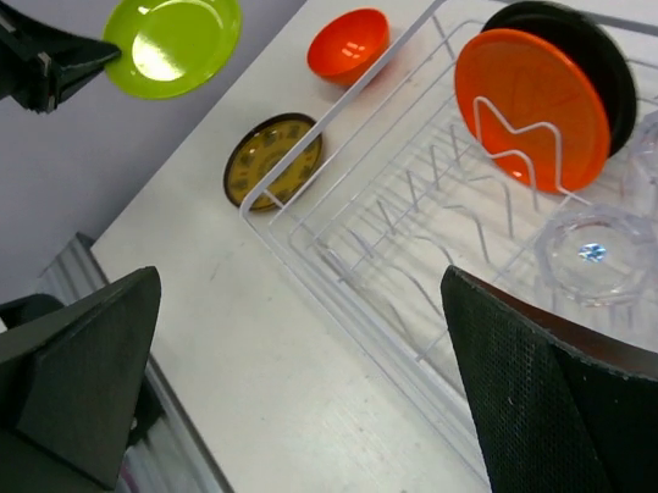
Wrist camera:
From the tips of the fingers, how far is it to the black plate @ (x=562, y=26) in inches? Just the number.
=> 12.2
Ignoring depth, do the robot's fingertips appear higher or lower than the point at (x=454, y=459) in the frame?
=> higher
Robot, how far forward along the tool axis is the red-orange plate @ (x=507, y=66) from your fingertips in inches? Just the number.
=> 9.8
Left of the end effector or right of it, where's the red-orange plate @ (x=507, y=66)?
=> right
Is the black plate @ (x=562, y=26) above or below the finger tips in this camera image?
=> above
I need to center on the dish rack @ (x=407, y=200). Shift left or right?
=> right
